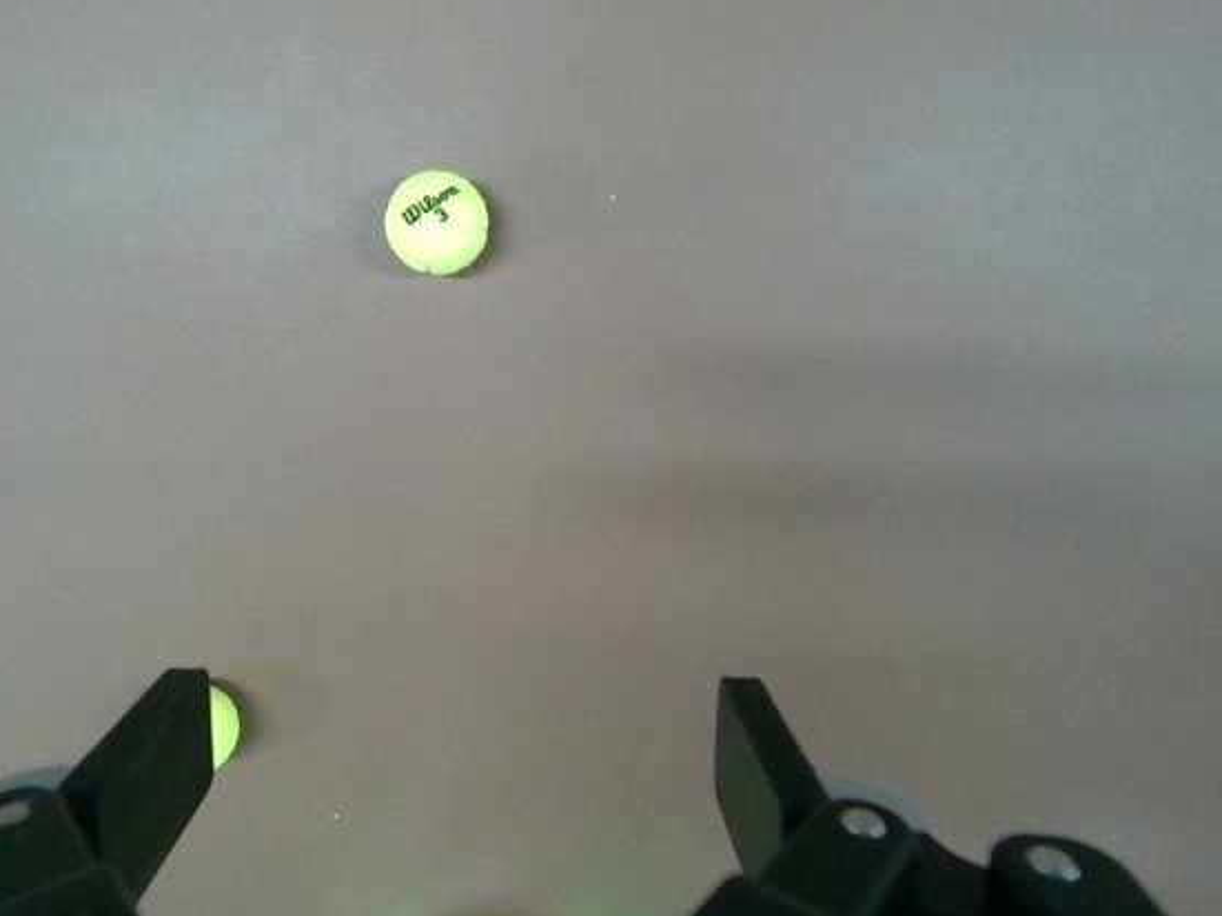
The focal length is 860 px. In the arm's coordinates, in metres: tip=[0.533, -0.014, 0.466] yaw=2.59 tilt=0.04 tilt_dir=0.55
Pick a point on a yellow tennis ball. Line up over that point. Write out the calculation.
Yellow tennis ball: at (435, 218)
Where the gripper would land: (518, 402)
Gap right in the image ~ -0.049 m
Gap up in the image ~ 0.129 m
Image right, in the arm's axes = (cos(yaw), sin(yaw)) = (cos(2.59), sin(2.59)) = (-0.852, 0.524)
Image up, in the arm's axes = (-sin(yaw), cos(yaw)) = (-0.524, -0.852)
Move = gap right * image right + gap up * image up = -0.049 * (-0.852, 0.524) + 0.129 * (-0.524, -0.852) = (-0.026, -0.136) m
Goal = tip + move = (0.533, -0.014) + (-0.026, -0.136) = (0.507, -0.150) m
Distance to move = sqrt((-0.026)**2 + (-0.136)**2) = 0.138 m
Lined up already (within 0.02 m)? 0.138 >= 0.02, so no
